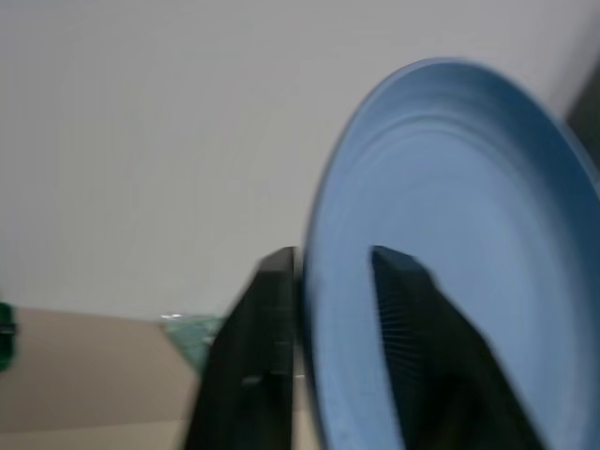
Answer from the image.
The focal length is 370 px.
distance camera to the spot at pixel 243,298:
0.074 m
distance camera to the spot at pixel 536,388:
0.160 m
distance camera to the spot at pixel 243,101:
0.542 m
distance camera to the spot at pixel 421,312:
0.071 m
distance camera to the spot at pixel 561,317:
0.174 m
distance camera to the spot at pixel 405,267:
0.081 m
